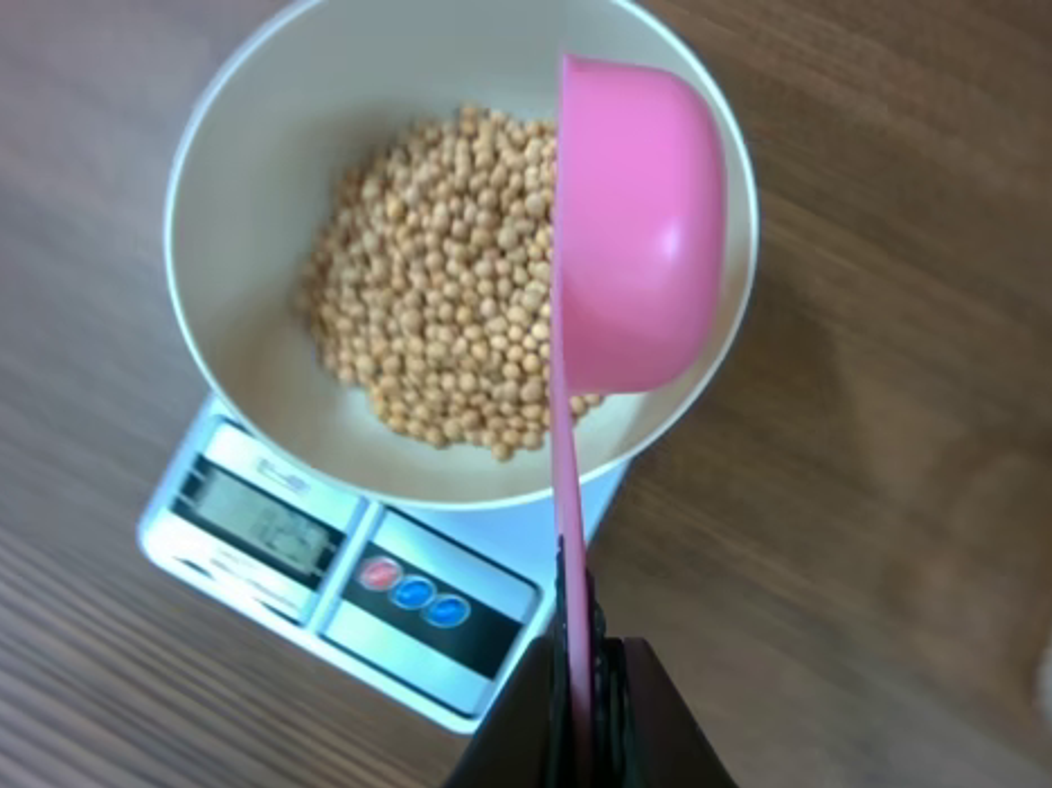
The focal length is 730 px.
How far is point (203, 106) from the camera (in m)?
0.209
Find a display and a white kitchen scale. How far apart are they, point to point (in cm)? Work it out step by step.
Display: pixel (235, 507), depth ≈ 27.4 cm
White kitchen scale: pixel (402, 588), depth ≈ 26.9 cm
Gap in the image plane ≈ 7.1 cm
Depth gap = 27.4 − 26.9 = 0.5 cm
Distance = √(gap in the image plane² + depth gap²) = √(7.1² + 0.5²) = 7.1 cm
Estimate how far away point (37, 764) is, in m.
0.273
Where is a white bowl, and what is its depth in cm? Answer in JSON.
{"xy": [357, 66], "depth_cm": 23.9}
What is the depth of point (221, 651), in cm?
28.1
